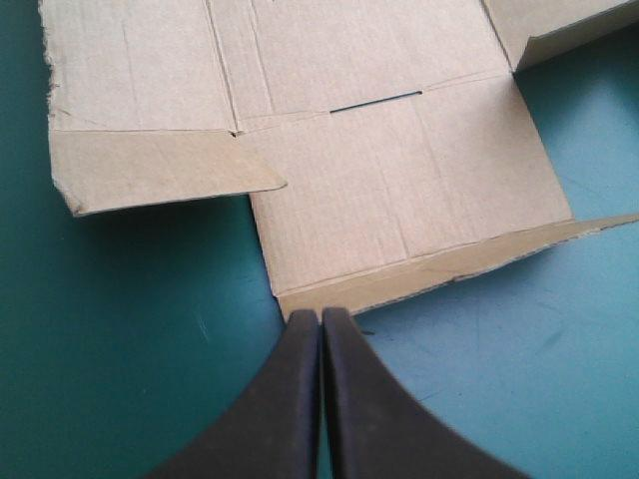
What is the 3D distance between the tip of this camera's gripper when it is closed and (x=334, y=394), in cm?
3.5

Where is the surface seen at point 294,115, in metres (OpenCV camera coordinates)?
(-0.013, -0.062, 0.304)

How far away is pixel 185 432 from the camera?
0.249m

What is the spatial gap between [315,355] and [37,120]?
0.901 ft

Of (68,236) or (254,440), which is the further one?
(68,236)

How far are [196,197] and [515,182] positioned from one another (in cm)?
19.0

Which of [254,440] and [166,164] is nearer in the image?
[254,440]

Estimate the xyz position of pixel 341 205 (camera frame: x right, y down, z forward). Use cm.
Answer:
(1.5, -0.6, 28.7)

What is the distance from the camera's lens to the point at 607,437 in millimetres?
256

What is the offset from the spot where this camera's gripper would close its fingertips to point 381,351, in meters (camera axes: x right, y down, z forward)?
(0.034, 0.042, 0.144)

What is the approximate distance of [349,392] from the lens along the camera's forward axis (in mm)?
80

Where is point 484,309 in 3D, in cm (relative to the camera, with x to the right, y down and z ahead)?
(9.3, 5.2, 27.3)

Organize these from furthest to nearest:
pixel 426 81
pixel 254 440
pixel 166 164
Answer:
pixel 426 81, pixel 166 164, pixel 254 440

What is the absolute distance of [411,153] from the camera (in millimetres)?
299

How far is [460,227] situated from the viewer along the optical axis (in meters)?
0.285

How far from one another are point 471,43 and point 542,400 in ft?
0.719

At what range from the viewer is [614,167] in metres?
0.300

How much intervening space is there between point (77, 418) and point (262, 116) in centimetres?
19.2

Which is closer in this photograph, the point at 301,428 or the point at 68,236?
the point at 301,428

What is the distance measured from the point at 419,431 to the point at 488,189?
0.246 m

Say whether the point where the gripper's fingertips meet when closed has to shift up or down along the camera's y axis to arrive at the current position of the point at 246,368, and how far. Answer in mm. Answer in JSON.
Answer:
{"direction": "down", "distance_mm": 49}

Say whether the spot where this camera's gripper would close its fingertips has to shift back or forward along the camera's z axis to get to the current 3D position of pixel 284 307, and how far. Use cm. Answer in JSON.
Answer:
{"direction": "forward", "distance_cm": 14.8}

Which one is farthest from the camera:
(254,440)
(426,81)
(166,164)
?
(426,81)

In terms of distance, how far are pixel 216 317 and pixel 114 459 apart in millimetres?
82

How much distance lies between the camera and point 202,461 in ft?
0.204

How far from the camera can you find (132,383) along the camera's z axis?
0.835 feet

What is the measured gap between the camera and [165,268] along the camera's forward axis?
27.3 cm
